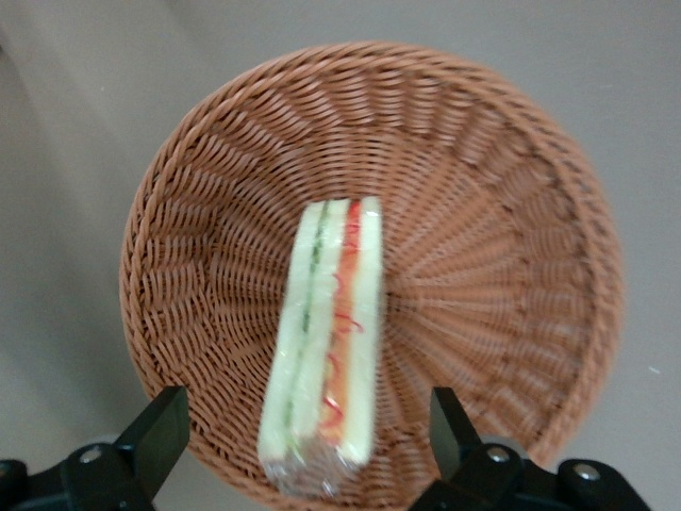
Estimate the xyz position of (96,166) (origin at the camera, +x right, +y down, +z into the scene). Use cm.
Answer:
(-18.1, -6.9, 30.0)

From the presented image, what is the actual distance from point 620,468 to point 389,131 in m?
0.292

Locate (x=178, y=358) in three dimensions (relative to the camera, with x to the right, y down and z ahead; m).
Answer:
(-0.111, 0.065, 0.276)

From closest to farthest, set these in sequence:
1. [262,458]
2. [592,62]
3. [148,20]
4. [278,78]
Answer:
[262,458] → [278,78] → [592,62] → [148,20]

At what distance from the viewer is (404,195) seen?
0.267m

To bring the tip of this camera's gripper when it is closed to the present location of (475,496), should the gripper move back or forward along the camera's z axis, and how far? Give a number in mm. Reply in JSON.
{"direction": "back", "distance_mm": 79}

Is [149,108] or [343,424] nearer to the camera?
[343,424]

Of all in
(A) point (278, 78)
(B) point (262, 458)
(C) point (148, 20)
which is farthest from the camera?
(C) point (148, 20)

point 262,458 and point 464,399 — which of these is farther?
point 464,399

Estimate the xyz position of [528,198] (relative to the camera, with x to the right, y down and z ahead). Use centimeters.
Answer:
(11.0, -3.7, 24.6)

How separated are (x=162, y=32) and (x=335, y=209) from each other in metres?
0.175

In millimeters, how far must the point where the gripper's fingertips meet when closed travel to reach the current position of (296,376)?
31

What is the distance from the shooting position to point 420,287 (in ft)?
0.902

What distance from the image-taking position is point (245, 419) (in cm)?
29.0

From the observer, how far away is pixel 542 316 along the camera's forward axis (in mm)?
263

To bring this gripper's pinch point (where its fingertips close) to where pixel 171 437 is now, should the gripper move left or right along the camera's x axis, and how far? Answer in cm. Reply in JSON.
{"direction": "left", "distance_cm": 4.4}

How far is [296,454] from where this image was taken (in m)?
0.178

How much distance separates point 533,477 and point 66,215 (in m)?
0.341

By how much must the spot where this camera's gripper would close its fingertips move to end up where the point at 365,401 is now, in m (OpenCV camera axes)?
(0.022, 0.012, 0.025)

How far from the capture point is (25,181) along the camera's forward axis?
1.009 ft

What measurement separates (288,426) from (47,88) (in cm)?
29.5

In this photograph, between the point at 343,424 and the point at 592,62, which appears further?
the point at 592,62

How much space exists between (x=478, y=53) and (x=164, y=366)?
11.28 inches

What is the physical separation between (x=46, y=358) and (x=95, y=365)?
42 millimetres

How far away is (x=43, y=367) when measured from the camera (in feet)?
1.088

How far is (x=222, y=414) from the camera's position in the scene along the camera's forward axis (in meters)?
0.283

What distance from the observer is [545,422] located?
24.7cm
